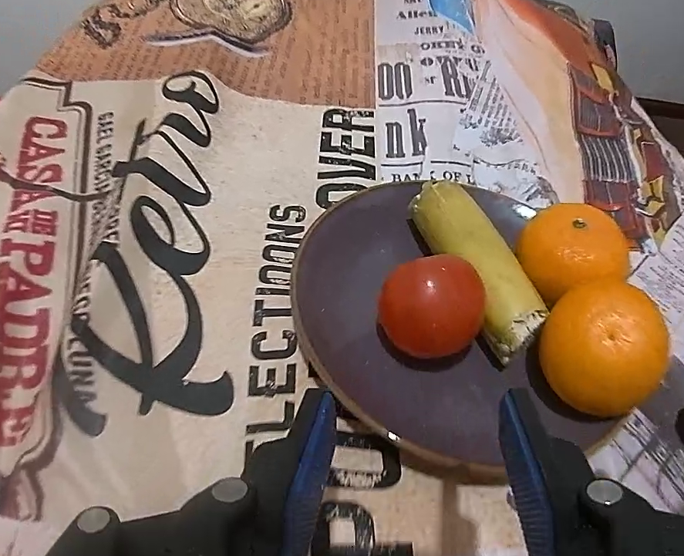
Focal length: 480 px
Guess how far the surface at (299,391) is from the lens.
The depth of the surface at (299,391) is 0.210 m.
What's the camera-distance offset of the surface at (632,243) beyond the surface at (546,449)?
Subtracting the depth of the surface at (546,449) from that of the surface at (632,243) gives 0.208 m.
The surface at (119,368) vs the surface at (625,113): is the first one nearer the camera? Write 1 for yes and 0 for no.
1
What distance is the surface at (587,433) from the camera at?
The distance from the camera to the surface at (587,433) is 0.191 m.
